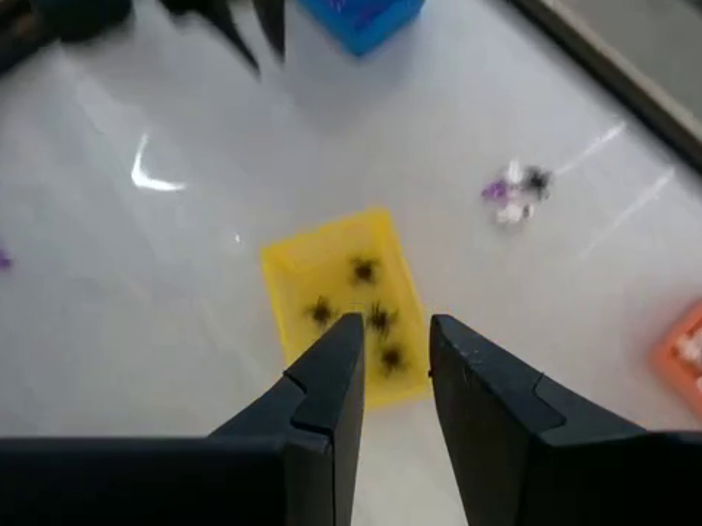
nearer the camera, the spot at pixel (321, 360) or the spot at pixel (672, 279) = The spot at pixel (321, 360).
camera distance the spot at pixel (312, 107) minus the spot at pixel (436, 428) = 3.1 inches.
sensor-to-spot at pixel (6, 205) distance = 19.2 inches.
